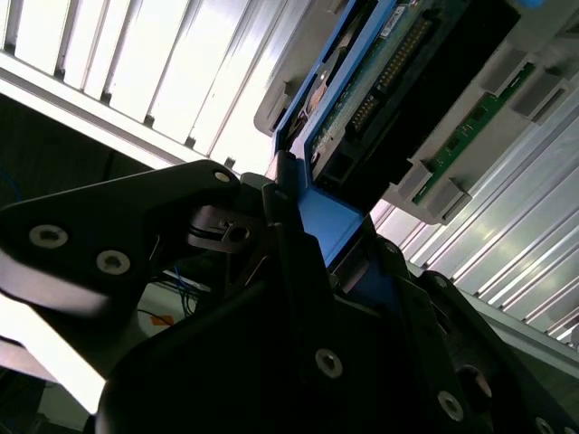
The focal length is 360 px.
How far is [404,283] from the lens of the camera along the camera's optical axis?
101 mm

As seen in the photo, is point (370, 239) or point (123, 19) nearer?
point (370, 239)

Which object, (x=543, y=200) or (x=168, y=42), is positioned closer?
(x=168, y=42)

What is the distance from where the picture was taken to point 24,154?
121.5cm

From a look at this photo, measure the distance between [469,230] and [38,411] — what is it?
7.262ft

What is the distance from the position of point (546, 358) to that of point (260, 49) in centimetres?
51.3

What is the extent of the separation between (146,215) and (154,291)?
53.74 inches

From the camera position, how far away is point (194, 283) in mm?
1201

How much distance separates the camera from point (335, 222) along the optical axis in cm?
13.0

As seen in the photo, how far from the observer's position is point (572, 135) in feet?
1.038

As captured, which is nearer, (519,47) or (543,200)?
(519,47)

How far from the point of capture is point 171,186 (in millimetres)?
95

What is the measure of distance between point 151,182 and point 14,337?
0.045 m

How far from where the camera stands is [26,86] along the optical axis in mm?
305

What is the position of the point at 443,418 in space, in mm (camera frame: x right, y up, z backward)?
(29, -38, -65)

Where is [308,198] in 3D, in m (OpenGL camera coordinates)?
(0.007, 0.006, -0.126)

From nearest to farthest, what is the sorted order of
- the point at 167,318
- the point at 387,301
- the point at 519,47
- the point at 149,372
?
the point at 149,372 → the point at 387,301 → the point at 519,47 → the point at 167,318

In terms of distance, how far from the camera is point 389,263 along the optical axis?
11.3 centimetres

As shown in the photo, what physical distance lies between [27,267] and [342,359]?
59mm

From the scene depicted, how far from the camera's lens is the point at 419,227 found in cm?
36.8

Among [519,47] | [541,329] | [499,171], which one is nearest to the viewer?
[519,47]

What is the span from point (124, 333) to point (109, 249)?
17 millimetres

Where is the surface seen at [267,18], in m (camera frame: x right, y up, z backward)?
(-0.017, 0.152, -0.276)
